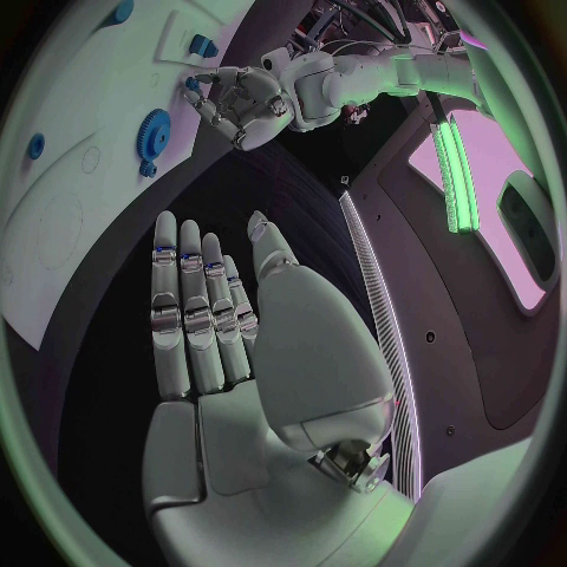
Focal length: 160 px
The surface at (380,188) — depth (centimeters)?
206.4 centimeters
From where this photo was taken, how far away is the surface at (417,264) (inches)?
53.8 inches
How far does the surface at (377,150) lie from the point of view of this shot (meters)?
2.265 meters
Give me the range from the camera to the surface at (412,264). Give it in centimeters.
141.9 centimeters
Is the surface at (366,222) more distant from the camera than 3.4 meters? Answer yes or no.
No
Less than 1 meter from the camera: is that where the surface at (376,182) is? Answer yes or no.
No
